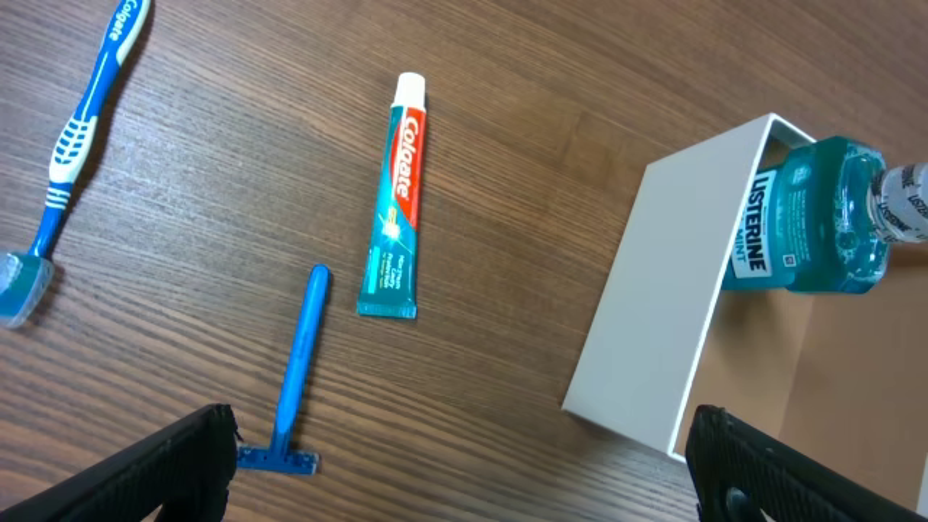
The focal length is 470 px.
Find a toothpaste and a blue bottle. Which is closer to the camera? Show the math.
Toothpaste: at (387, 287), depth ≈ 27.0 cm
Blue bottle: at (833, 208), depth ≈ 21.1 cm
Depths: 21.1 < 27.0
Closer: blue bottle
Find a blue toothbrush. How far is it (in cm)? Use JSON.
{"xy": [26, 268], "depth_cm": 22.1}
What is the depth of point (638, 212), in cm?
32.3
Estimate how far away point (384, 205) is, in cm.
27.1
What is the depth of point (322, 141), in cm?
27.8
